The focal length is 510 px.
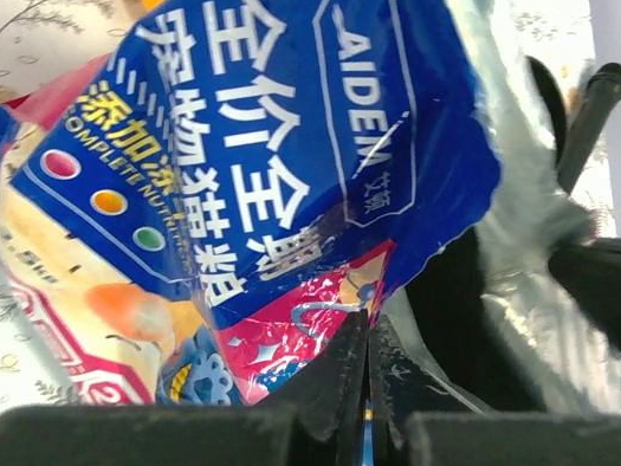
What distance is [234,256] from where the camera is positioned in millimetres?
147

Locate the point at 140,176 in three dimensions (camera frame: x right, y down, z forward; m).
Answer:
(-0.058, -0.019, 0.184)

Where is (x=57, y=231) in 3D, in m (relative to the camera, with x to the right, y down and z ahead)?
(-0.095, 0.000, 0.205)

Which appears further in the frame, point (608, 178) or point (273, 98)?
point (608, 178)

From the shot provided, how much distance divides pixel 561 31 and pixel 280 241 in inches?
25.48

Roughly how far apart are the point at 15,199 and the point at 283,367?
123 millimetres

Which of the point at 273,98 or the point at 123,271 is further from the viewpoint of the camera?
the point at 123,271

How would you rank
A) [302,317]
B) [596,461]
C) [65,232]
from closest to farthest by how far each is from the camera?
[596,461] < [302,317] < [65,232]

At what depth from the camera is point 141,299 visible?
0.225 meters

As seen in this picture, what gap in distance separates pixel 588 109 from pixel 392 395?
665 mm

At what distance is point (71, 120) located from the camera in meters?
0.176

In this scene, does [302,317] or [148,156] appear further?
[148,156]

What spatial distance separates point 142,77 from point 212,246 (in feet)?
0.182

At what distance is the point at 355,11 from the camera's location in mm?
114

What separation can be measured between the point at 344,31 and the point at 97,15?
0.278 meters

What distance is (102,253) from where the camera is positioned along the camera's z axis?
20.9 centimetres

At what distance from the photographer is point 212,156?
140 millimetres

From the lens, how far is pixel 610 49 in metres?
0.681

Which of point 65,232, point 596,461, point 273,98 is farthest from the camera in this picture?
point 65,232

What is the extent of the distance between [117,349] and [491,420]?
0.238m

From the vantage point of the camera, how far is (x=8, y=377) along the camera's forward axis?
304mm

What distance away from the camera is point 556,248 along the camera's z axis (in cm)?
15.7

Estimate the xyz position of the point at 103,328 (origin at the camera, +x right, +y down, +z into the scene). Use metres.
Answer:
(-0.092, 0.043, 0.237)
